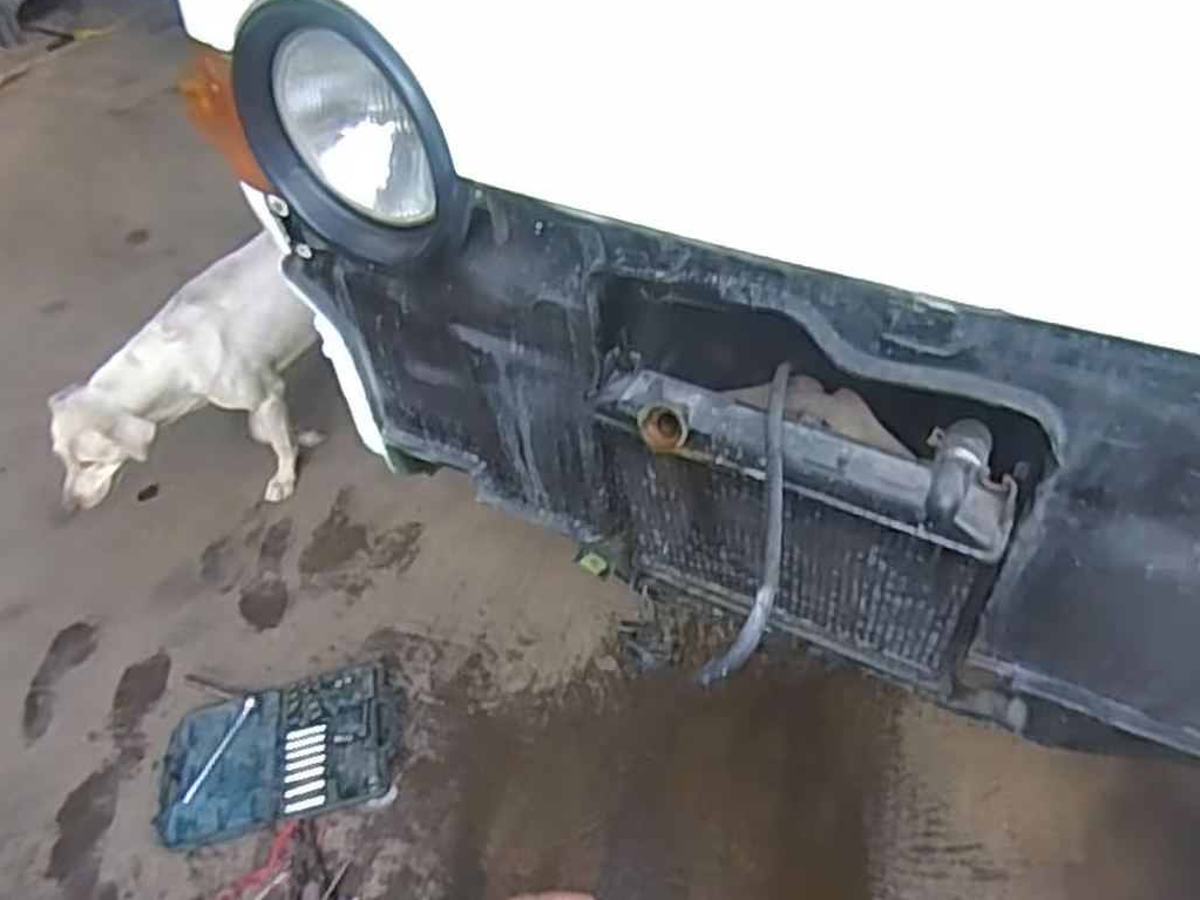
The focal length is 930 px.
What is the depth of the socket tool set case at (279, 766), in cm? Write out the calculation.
Endpoints: (160, 787), (403, 723)
Physical span: about 41.6 cm
Apparent span = sqrt((403 - 160)^2 + (787 - 723)^2) = 251 px
Distance from the camera = focal length * physical span / apparent span = 930 * 41.6 / 251 = 154.1 cm
